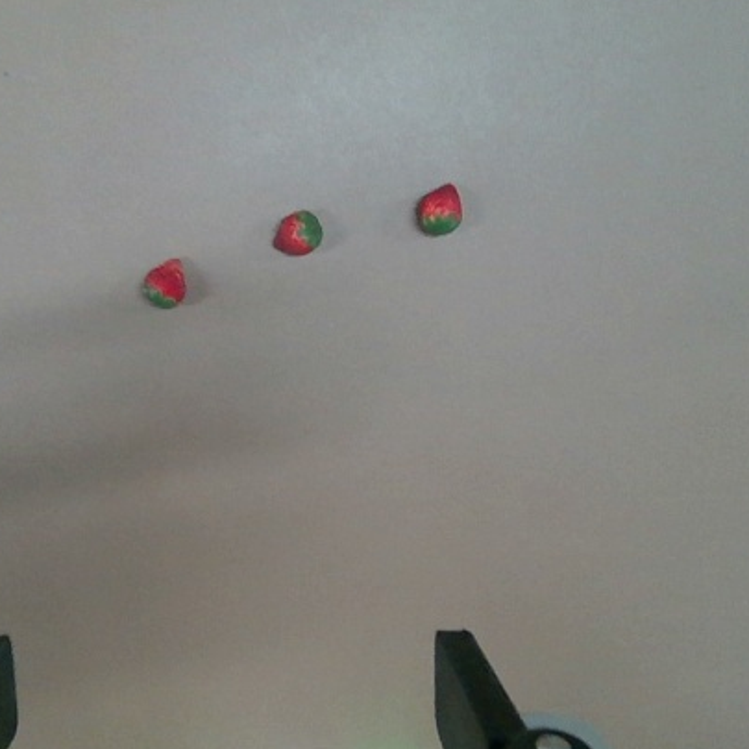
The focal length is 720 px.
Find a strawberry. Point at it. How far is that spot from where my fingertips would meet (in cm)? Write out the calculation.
Where the fingertips would meet: at (225, 642), depth ~ 16.4 cm
Strawberry: at (439, 211), depth ~ 51.2 cm
Forward = object depth - fingertip depth = 51.2 - 16.4 = 34.8 cm
Right of the fingertips ~ 13.0 cm
Down from the fingertips ~ -18.2 cm
Straight-line distance = sqrt(forward**2 + right**2 + down**2) = sqrt(34.8**2 + 13.0**2 + (-18.2)**2) = 41.4 cm
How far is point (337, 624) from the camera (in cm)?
63.4
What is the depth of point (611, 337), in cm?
56.4
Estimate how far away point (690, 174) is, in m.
0.529
